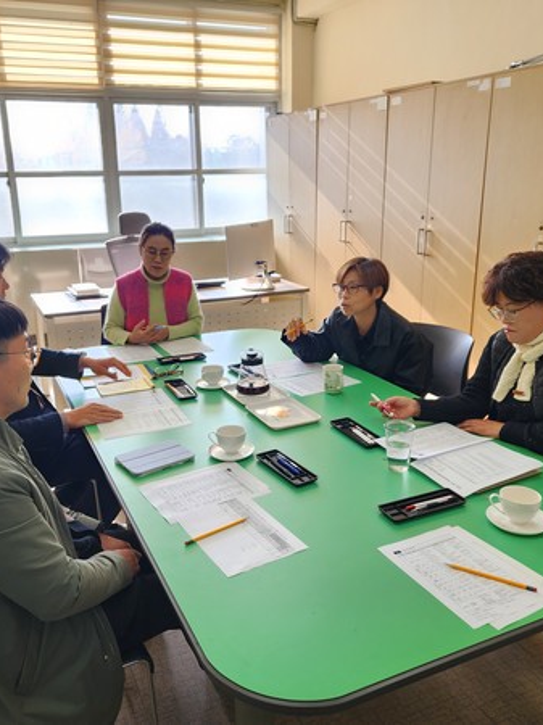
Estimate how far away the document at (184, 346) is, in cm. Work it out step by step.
Edges: (159, 348), (207, 345)
Physical size ≈ 23.7 cm
Size in the image = √((207 - 159)² + (348 - 345)²) = 48 px
Focal length ≈ 640 px
Depth = focal length × physical size / size in the image = 640 × 23.7 / 48 = 316.0 cm
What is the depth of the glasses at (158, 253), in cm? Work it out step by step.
Edges: (143, 254), (174, 253)
Physical size ≈ 15.4 cm
Size in the image = √((174 - 143)² + (254 - 253)²) = 31 px
Depth = focal length × physical size / size in the image = 640 × 15.4 / 31 = 317.9 cm
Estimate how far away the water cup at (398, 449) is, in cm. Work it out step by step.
Edges: (400, 419), (394, 471)
Physical size ≈ 14.7 cm
Size in the image = √((400 - 394)² + (471 - 419)²) = 52 px
Depth = focal length × physical size / size in the image = 640 × 14.7 / 52 = 180.9 cm
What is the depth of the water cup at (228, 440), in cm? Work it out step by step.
Edges: (213, 435), (246, 435)
Physical size ≈ 9.8 cm
Size in the image = 246 - 213 = 33 px
Depth = focal length × physical size / size in the image = 640 × 9.8 / 33 = 190.1 cm
